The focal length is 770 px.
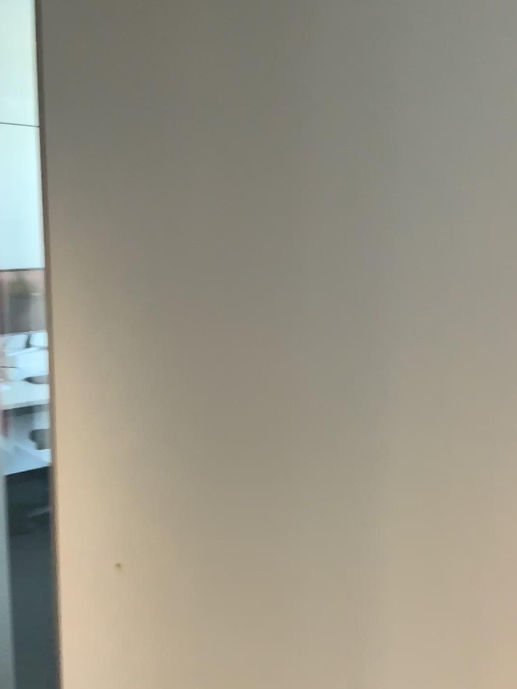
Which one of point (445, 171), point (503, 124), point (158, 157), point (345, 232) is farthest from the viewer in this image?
point (158, 157)

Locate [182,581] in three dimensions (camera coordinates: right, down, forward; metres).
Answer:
(-0.11, 0.35, 1.13)

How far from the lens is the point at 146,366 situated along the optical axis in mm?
1140

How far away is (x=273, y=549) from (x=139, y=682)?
0.49 metres

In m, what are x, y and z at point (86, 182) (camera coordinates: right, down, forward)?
(-0.28, -0.26, 1.23)

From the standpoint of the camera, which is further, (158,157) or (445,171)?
(158,157)

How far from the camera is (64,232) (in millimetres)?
1304

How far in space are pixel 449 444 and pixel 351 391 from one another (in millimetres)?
133

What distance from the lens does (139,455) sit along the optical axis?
1185mm

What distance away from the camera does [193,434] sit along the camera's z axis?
1.07 metres

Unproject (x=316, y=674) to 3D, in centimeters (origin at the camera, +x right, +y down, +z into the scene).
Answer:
(7, 40, 93)

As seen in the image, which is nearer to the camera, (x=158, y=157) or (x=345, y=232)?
(x=345, y=232)

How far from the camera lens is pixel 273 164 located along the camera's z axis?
0.90 metres

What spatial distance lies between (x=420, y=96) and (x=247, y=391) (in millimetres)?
414

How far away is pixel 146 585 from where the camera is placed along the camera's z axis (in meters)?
1.22

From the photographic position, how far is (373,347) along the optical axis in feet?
2.65

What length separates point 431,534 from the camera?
0.77 metres

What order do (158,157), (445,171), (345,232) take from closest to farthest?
(445,171) < (345,232) < (158,157)

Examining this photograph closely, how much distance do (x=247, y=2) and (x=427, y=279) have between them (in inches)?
16.3

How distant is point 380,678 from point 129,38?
908mm

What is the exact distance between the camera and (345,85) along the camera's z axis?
80 cm

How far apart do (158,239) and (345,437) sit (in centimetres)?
42
